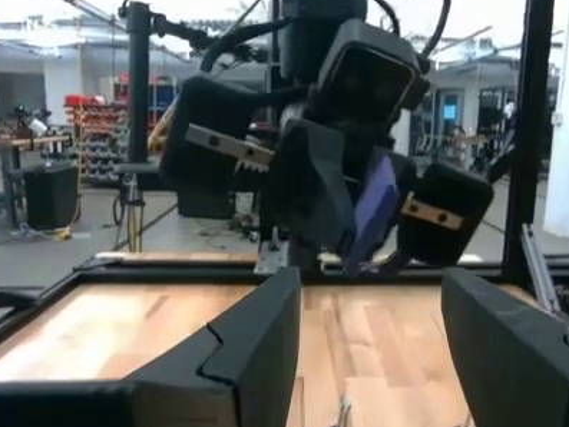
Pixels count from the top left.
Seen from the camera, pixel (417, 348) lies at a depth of 46.0 centimetres.
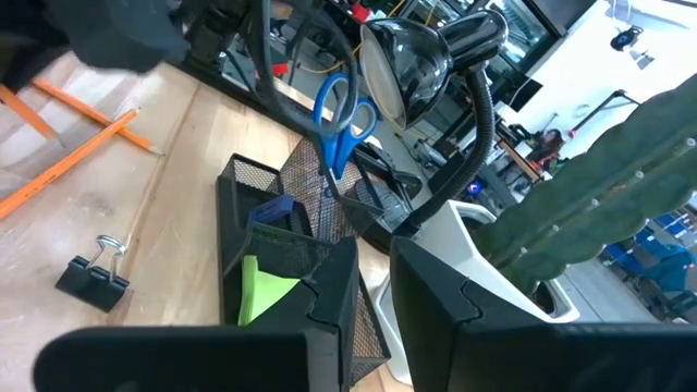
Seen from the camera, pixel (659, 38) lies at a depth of 396.5 centimetres.
